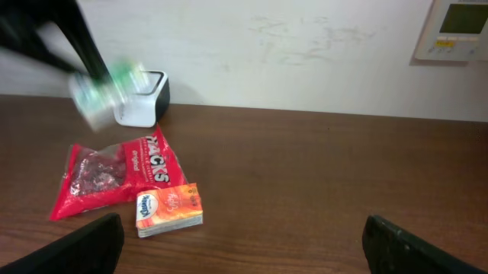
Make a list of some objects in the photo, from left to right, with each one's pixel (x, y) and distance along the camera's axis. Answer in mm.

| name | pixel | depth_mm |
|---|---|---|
| red snack bag | [116, 173] | 333 |
| orange tissue pack | [178, 207] | 292 |
| white wall thermostat | [454, 30] | 516 |

